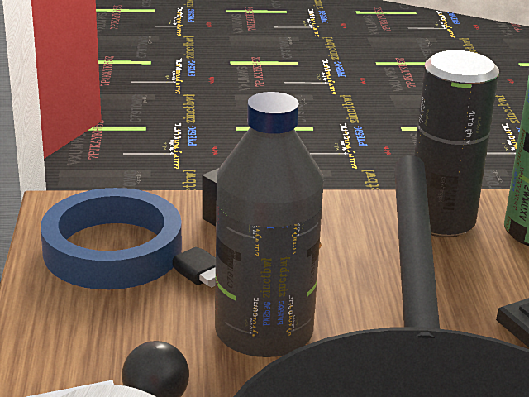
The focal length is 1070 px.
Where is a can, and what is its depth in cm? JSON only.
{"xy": [455, 136], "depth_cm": 77.0}
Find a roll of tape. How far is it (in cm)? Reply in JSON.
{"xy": [111, 263], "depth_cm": 73.3}
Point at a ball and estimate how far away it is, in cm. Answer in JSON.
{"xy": [156, 370], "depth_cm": 61.6}
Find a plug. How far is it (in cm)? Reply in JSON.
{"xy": [196, 266], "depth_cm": 75.2}
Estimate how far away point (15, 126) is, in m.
1.74
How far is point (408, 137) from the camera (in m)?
2.43
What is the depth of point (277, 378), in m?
0.61
